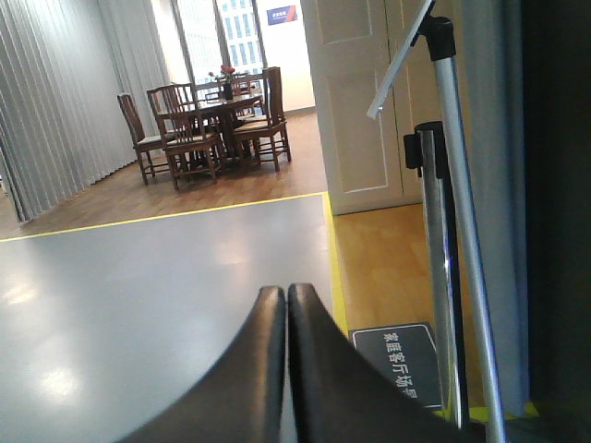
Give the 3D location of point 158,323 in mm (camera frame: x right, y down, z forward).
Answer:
(-579, 556, 2108)

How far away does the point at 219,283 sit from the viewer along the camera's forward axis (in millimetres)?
2371

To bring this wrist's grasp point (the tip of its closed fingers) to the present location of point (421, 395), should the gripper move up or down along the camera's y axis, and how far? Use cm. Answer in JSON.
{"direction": "down", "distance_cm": 56.9}

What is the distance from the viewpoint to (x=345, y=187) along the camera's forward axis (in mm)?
3069

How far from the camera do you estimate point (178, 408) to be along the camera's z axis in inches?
2.58

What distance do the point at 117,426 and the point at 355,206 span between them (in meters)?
2.00

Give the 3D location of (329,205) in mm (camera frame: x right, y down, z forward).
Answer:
(310, 22, 3201)

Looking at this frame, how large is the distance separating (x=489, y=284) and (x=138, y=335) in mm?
1522

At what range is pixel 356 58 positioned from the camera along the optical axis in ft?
8.78

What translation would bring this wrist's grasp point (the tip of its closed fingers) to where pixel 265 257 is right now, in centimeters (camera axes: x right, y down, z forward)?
(-11.0, 28.6, 247.0)

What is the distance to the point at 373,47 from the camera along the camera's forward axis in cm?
263.3

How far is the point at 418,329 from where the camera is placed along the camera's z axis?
1668 millimetres

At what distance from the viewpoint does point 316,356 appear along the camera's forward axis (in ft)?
0.28

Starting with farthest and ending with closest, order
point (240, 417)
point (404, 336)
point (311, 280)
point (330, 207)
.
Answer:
point (330, 207) → point (311, 280) → point (404, 336) → point (240, 417)

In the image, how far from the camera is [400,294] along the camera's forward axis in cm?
194.7

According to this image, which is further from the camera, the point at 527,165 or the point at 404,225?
the point at 404,225

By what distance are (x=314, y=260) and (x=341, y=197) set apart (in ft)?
2.52

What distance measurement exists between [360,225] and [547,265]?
1.80 meters

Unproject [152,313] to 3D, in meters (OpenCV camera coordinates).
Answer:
(-0.638, 0.538, 2.223)

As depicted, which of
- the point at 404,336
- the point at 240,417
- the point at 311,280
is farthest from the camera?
the point at 311,280

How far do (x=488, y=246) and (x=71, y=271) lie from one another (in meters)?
2.64

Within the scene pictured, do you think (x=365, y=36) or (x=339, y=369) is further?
(x=365, y=36)

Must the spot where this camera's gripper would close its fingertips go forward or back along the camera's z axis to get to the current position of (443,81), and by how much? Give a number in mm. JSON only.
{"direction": "forward", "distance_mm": 522}

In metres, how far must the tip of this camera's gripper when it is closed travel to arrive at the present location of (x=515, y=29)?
1.01

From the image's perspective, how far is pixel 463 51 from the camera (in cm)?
100.2

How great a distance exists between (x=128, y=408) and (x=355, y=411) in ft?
5.77

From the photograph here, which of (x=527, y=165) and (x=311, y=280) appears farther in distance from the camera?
(x=311, y=280)
